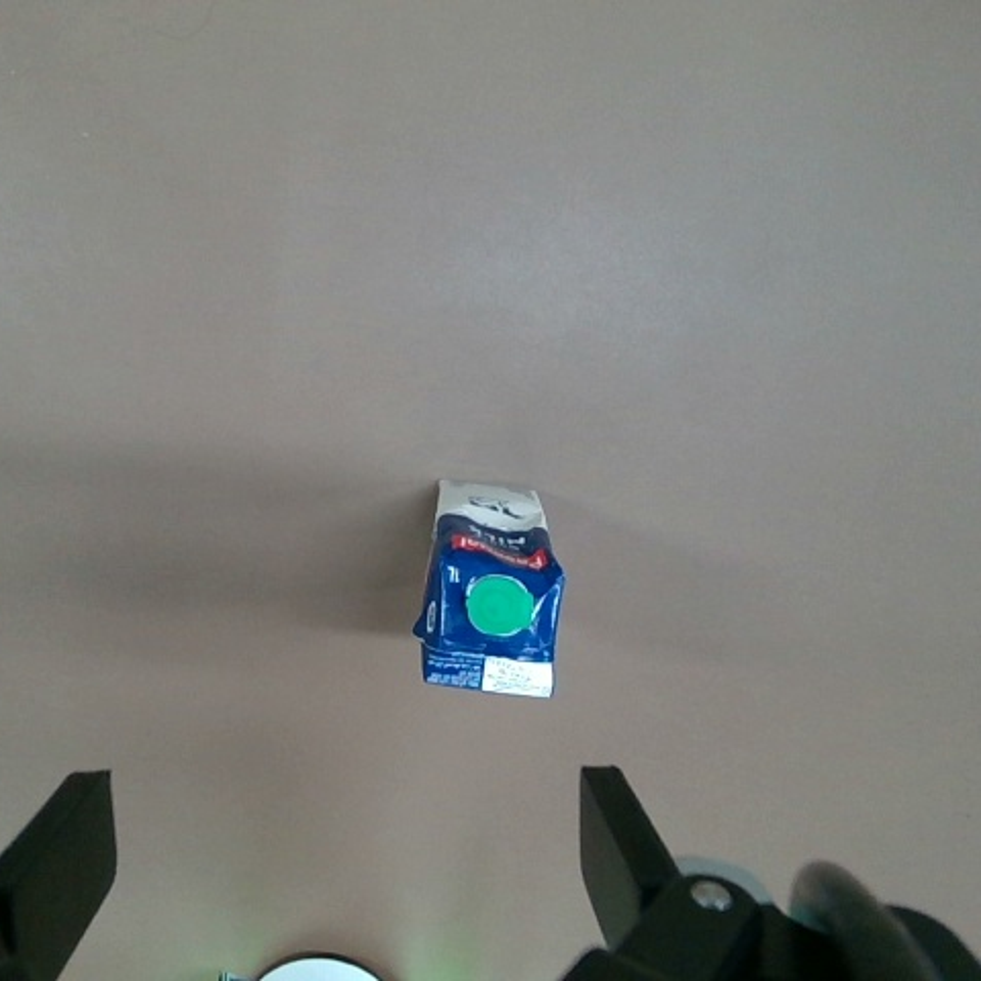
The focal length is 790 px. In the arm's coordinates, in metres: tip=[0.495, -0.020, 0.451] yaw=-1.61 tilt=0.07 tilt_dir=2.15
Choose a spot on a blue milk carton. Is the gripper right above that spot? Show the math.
Blue milk carton: at (487, 624)
Where the gripper would land: (415, 477)
Offset right in the picture: about 0.044 m
Offset up in the picture: about -0.051 m
Picture right, in the arm's axes = (cos(yaw), sin(yaw)) = (cos(-1.61), sin(-1.61)) = (-0.039, -0.999)
Picture up, in the arm's axes = (-sin(yaw), cos(yaw)) = (0.999, -0.039)
Move = offset right * picture right + offset up * picture up = 0.044 * (-0.039, -0.999) + (-0.051) * (0.999, -0.039) = (-0.053, -0.042) m
New position = tip + move = (0.495, -0.020) + (-0.053, -0.042) = (0.442, -0.062) m
Distance to move = sqrt((-0.053)^2 + (-0.042)^2) = 0.068 m
Lined up (within 0.02 m)? 0.068 >= 0.02, so no
